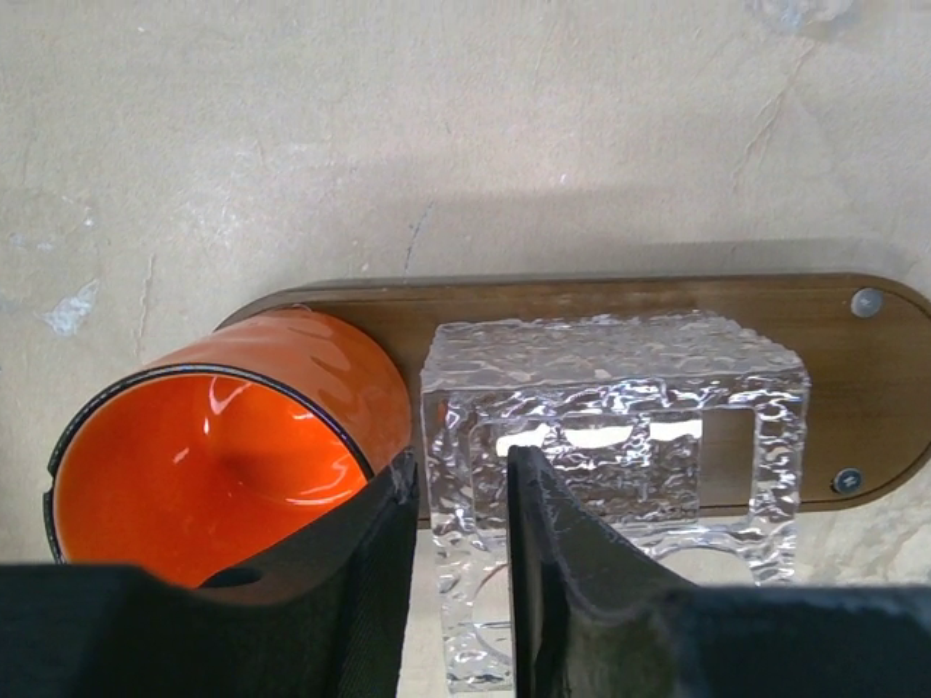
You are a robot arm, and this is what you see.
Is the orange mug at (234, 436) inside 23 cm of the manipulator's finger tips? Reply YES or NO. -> YES
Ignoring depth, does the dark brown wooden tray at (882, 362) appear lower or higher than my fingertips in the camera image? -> higher
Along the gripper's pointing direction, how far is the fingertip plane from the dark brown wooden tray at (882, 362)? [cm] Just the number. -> 8.3
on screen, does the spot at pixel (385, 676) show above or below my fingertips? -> below
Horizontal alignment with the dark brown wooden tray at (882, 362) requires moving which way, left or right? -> right
